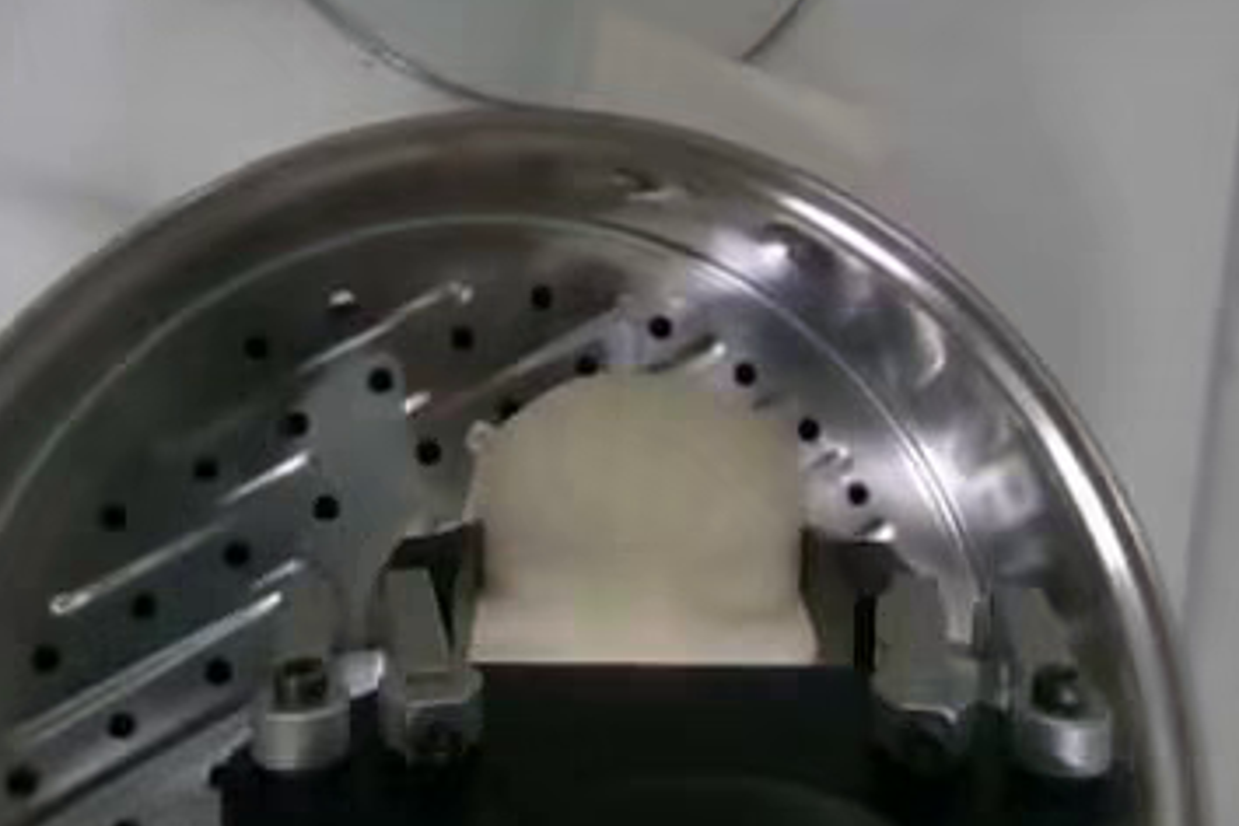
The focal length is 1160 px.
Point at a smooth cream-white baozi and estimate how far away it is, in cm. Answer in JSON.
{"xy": [635, 530], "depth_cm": 22.9}
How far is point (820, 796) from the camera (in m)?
0.14
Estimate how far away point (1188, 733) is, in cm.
26.6
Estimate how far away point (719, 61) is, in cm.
51.6
